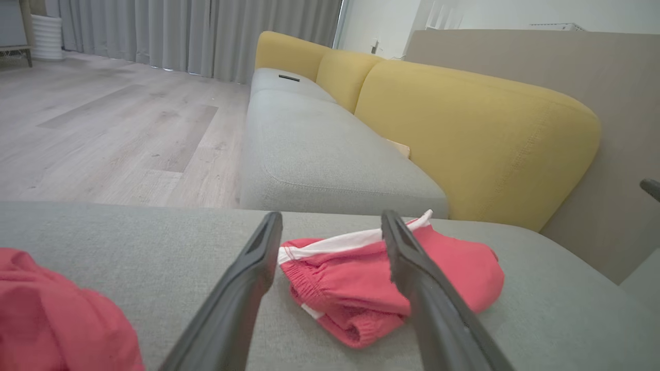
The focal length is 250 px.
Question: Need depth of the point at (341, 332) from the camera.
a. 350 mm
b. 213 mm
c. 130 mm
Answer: b. 213 mm

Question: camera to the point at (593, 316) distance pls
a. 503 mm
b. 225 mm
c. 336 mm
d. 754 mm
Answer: c. 336 mm

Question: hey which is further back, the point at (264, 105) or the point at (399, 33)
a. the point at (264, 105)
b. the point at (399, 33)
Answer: b. the point at (399, 33)

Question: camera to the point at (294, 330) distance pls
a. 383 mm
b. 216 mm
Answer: b. 216 mm

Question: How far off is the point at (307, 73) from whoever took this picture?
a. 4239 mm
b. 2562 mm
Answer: b. 2562 mm

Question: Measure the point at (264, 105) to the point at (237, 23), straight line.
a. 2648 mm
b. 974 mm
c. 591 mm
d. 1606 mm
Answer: a. 2648 mm

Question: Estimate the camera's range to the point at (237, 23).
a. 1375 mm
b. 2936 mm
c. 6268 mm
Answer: b. 2936 mm

